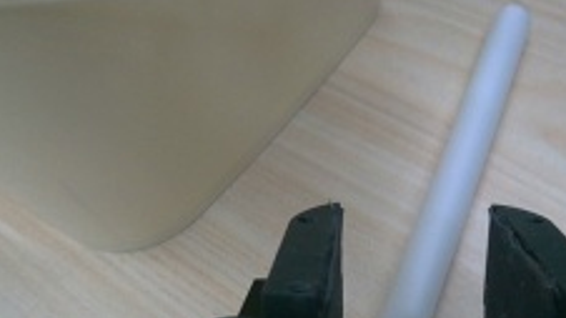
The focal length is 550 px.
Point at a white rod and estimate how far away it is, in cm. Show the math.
Pixel: (437, 241)
Opposite edges: (405, 255), (447, 270)
Size in the image = √((447 − 405)² + (270 − 255)²) = 45 px
True size ≈ 1.2 cm
Distance = focal length × true size / size in the image = 550 × 1.2 / 45 = 14.7 cm
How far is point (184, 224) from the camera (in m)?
0.154
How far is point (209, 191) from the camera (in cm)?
15.5
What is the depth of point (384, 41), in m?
0.192
